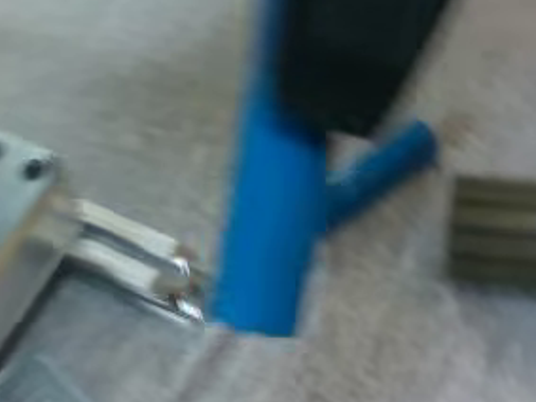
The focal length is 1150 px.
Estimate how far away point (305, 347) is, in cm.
44.6
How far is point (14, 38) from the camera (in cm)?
57.2
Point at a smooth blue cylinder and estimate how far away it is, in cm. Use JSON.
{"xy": [277, 207], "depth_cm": 21.2}
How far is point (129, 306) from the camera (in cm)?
47.1
